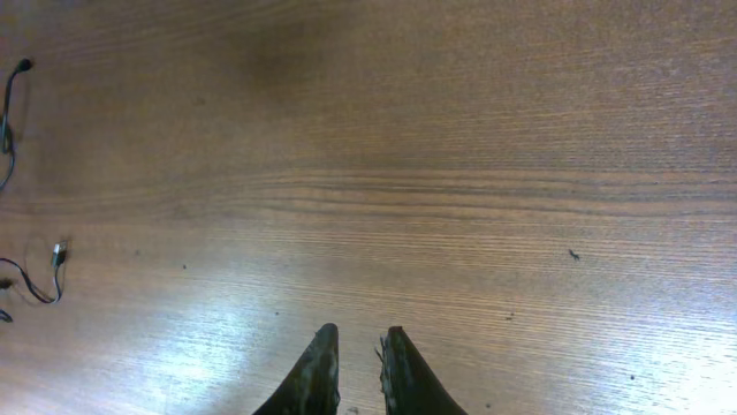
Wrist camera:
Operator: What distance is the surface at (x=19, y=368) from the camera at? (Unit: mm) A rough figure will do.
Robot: 514
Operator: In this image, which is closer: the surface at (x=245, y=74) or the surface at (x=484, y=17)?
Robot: surface at (x=484, y=17)
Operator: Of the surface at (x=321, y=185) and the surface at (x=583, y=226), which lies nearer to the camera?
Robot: surface at (x=583, y=226)
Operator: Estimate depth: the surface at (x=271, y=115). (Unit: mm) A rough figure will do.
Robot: 332
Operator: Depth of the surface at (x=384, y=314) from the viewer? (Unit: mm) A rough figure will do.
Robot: 312
